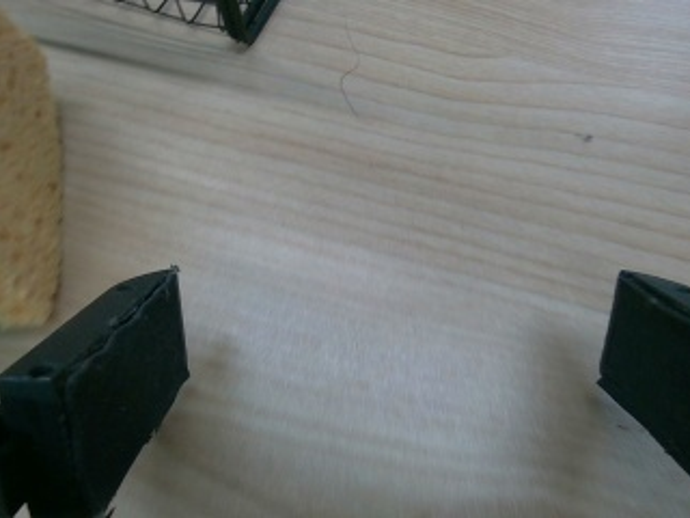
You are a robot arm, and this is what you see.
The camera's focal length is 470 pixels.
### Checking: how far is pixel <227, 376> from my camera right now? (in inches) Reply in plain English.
From the viewpoint of this photo, pixel <227, 376> is 4.2 inches away.

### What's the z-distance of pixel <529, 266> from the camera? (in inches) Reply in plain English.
The estimated depth of pixel <529, 266> from the camera is 4.6 inches.

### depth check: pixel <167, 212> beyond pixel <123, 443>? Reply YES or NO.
YES

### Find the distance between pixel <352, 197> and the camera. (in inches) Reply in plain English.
In this image, the depth of pixel <352, 197> is roughly 4.9 inches.

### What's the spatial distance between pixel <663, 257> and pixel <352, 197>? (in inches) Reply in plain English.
Pixel <663, 257> and pixel <352, 197> sit about 3.2 inches from each other.

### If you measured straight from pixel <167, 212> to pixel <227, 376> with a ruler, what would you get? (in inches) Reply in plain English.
Taking depth into account, pixel <167, 212> and pixel <227, 376> are 1.9 inches apart.

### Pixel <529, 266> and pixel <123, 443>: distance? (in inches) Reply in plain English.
As the crow flies, pixel <529, 266> to pixel <123, 443> is 3.7 inches.

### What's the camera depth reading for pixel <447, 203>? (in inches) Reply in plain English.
The distance from the camera to pixel <447, 203> is 4.9 inches.

